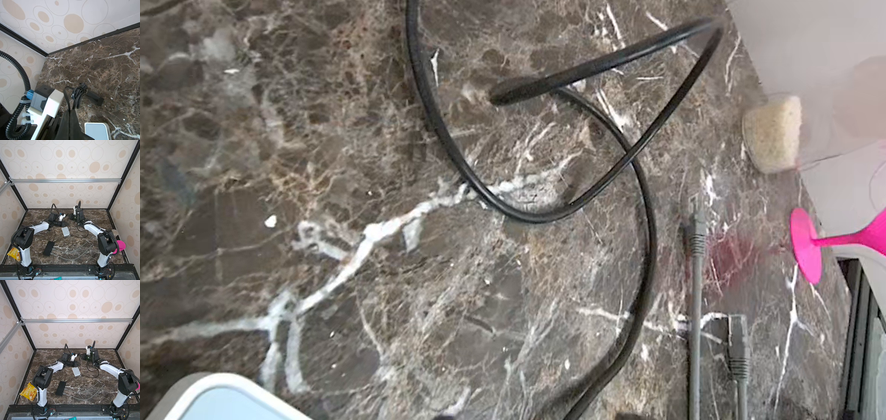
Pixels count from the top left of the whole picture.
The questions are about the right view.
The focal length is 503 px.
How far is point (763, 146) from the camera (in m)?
0.47
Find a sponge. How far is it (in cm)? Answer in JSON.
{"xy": [773, 130], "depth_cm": 46.7}
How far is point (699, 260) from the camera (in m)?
0.35
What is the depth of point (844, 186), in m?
0.62
